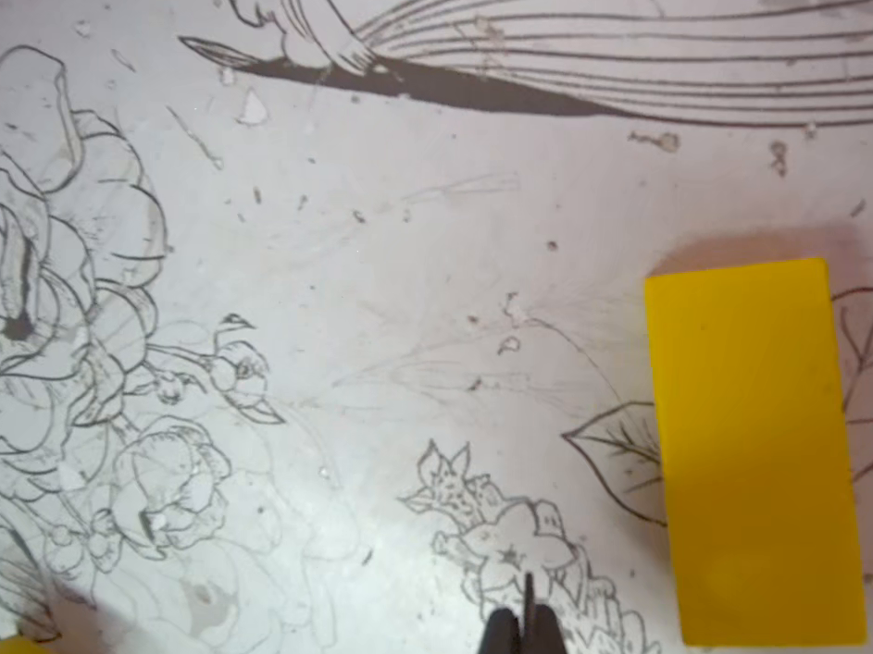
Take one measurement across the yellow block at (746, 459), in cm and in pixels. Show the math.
Physical span ≈ 3.0 cm
Edge pixels: (663, 469), (848, 449)
Apparent span = √((848 - 663)² + (469 - 449)²) = 186 px
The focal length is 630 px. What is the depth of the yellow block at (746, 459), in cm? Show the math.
Depth = focal length × physical span / apparent span = 630 × 3.0 / 186 = 10.2 cm
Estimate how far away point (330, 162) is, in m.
0.135
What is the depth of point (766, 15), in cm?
11.9
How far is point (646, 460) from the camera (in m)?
0.124
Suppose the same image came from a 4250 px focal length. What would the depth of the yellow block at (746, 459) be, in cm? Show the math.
Depth = focal length × physical span / apparent span = 4250 × 3.0 / 186 = 68.5 cm
